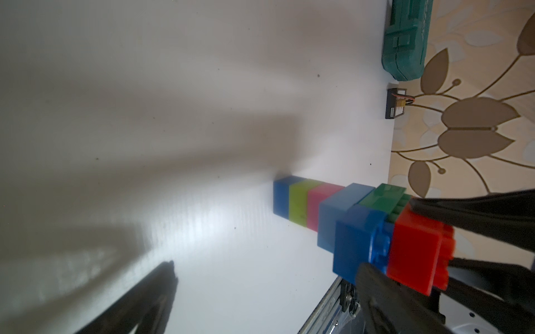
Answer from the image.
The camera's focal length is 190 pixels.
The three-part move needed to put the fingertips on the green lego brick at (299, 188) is 2.9 centimetres to the right, 0.0 centimetres up and 7.2 centimetres forward.
